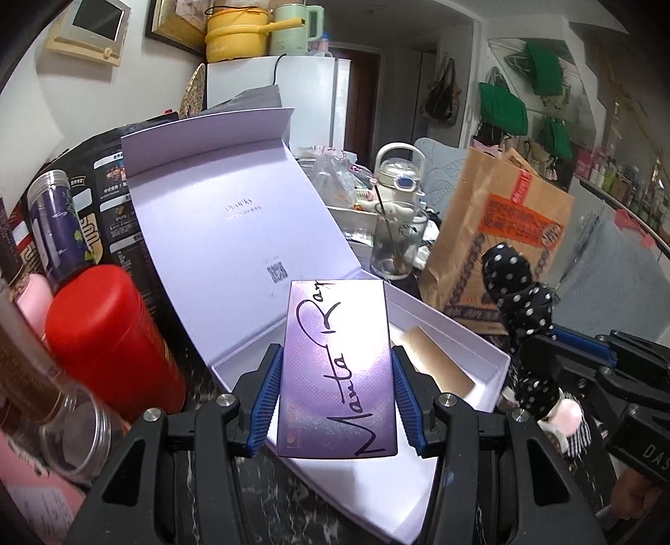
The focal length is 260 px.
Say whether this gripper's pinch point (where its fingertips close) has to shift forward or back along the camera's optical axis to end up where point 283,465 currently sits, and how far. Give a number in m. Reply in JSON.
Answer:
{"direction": "forward", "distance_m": 0.061}

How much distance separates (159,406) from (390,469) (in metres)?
0.22

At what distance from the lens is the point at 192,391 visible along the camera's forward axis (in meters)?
0.24

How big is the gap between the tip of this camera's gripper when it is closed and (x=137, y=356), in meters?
0.16

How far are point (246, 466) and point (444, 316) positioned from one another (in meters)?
0.26

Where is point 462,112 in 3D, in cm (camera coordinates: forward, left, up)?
(141.8, -95.2, 126.8)

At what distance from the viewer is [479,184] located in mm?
220

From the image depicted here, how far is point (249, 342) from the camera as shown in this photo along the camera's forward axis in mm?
233

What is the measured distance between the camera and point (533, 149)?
1524 millimetres

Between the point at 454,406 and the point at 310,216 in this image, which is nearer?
the point at 454,406

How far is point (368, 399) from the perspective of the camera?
0.328 ft

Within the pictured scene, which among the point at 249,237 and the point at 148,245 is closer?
the point at 148,245

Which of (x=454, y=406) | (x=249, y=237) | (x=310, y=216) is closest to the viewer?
(x=454, y=406)

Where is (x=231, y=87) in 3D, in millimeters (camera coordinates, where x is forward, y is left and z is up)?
(636, 349, 670)

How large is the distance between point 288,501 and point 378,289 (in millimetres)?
201

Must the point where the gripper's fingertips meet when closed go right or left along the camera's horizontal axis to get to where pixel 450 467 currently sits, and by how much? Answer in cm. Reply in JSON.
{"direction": "right", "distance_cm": 3.0}

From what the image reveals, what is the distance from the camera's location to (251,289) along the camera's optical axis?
0.25m

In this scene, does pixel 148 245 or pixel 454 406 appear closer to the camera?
pixel 454 406

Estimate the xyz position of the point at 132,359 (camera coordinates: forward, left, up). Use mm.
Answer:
(146, 154, -58)

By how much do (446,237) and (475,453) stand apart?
28.5 cm

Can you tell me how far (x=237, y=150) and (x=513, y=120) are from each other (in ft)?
6.28

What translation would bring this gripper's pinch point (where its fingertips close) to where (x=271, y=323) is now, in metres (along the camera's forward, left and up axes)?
(0.119, 0.062, -0.005)

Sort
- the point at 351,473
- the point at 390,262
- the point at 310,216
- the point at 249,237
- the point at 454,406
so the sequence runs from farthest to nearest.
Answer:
the point at 390,262 → the point at 310,216 → the point at 249,237 → the point at 351,473 → the point at 454,406

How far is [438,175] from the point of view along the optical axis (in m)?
0.71

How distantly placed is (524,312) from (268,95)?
506 millimetres

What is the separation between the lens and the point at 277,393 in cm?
10.2

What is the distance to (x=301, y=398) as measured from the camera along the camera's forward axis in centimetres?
10.0
